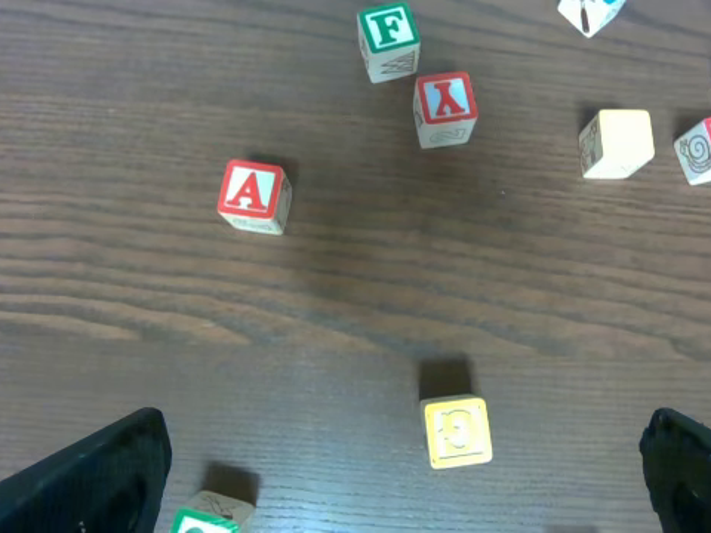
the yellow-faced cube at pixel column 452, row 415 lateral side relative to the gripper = Right
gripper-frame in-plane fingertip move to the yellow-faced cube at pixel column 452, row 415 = Right 2 centimeters; down 10 centimeters
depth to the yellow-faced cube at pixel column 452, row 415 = 23 centimeters
